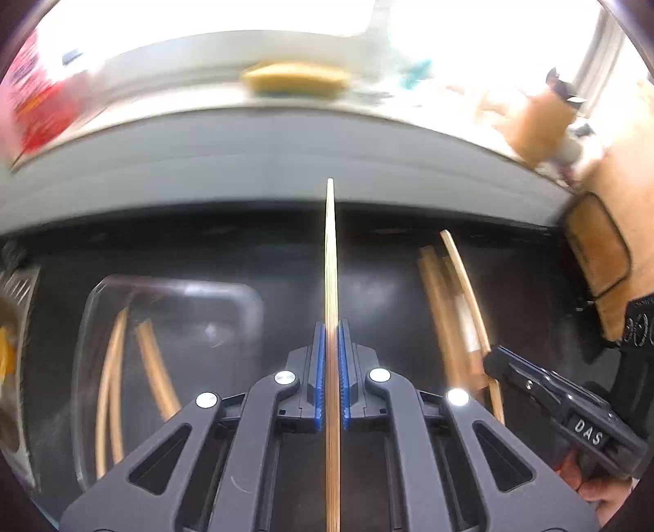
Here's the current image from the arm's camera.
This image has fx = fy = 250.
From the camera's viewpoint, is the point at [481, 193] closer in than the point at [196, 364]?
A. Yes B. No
B.
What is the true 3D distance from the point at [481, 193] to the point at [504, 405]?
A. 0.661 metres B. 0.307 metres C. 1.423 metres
B.
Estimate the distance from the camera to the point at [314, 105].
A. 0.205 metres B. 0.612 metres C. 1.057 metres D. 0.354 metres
A.
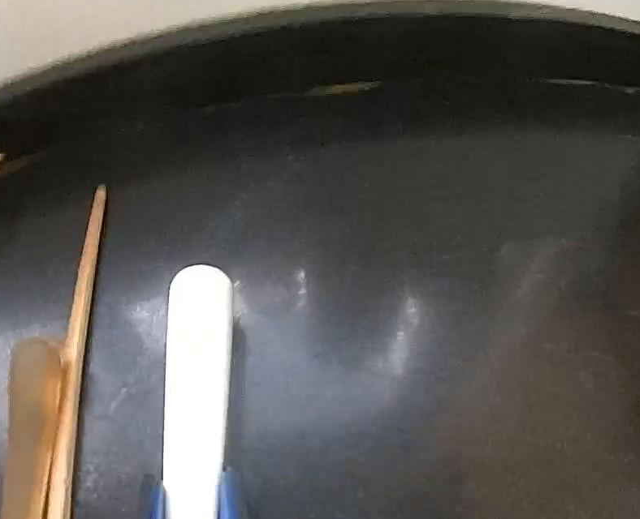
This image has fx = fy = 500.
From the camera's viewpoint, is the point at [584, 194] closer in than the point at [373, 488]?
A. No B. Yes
A.
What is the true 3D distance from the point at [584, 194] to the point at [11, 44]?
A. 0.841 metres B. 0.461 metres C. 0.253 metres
C.
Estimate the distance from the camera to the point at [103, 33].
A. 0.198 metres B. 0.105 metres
A.
